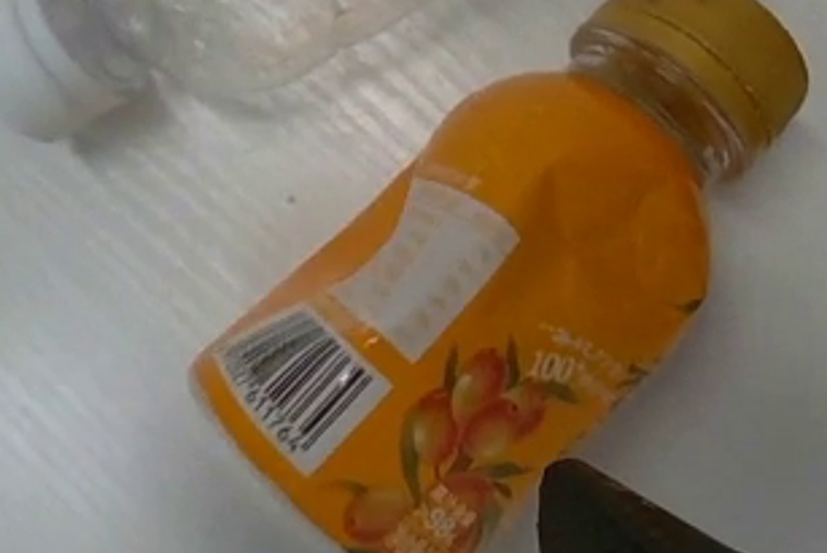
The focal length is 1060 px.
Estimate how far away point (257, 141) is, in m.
0.232
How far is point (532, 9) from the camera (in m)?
0.218
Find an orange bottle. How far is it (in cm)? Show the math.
Location: (513, 284)
Edges: (293, 501), (775, 19)
Size in pixels = √((775 - 293)² + (501 - 19)²) = 682 px
True size ≈ 11.5 cm
Distance from the camera = focal length × true size / size in pixels = 1060 × 11.5 / 682 = 17.9 cm
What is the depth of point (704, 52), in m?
0.178
